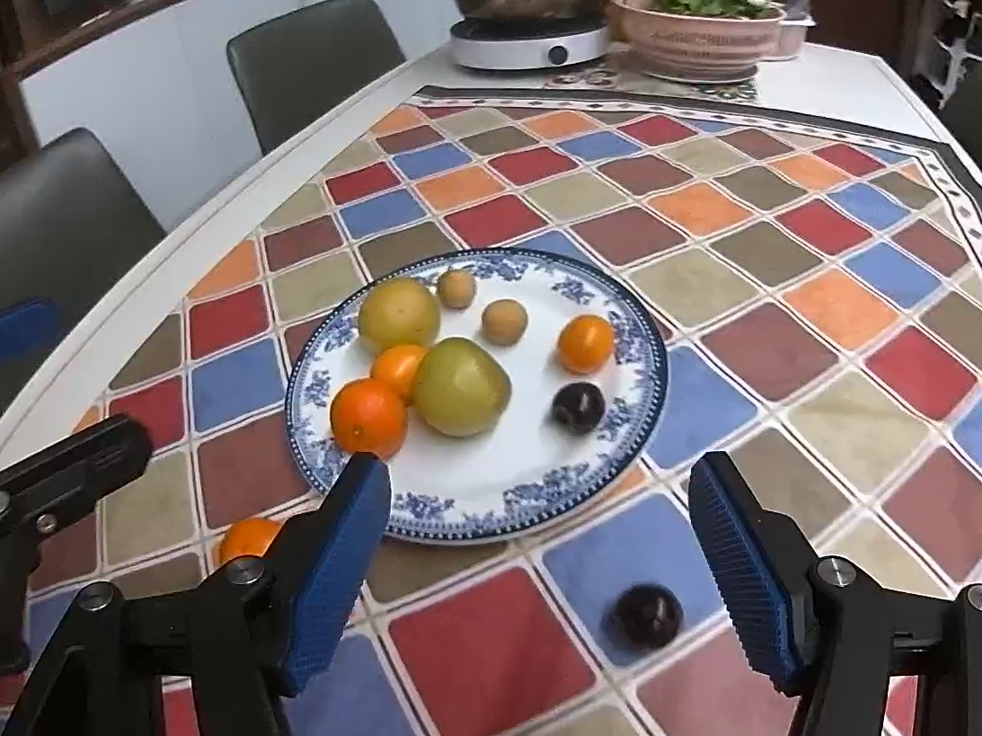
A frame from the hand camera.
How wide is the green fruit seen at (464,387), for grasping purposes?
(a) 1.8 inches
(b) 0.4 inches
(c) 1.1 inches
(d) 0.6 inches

(a)

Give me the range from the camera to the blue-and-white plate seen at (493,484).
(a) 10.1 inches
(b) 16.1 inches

(a)

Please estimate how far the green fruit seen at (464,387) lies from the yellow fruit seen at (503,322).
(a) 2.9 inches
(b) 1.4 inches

(a)

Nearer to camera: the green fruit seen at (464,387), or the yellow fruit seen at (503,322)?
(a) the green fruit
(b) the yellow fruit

(a)

